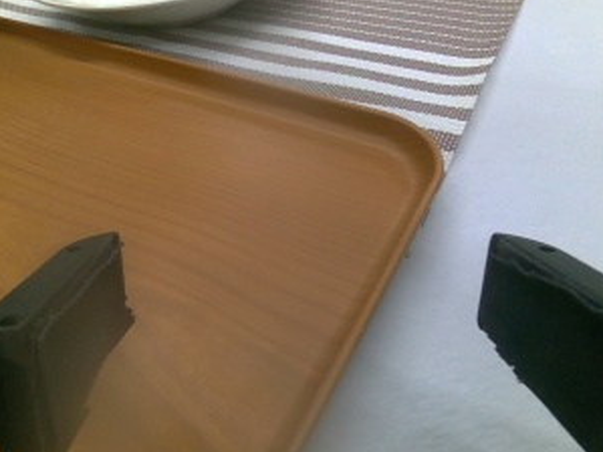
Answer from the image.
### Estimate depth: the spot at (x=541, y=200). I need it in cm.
Roughly 18.4 cm

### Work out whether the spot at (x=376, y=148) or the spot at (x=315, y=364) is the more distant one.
The spot at (x=376, y=148)

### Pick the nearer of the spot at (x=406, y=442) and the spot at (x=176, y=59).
The spot at (x=406, y=442)

